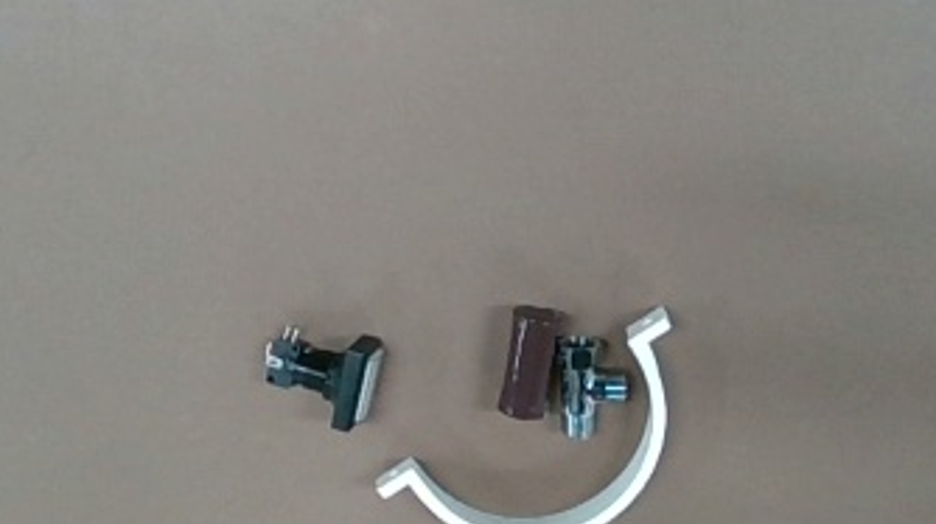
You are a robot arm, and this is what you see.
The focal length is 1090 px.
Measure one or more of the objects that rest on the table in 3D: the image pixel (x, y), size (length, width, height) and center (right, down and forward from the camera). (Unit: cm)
- black metal connector: [348, 376]; [6.7, 5.0, 2.8]; [-8.4, 6.6, 63.5] cm

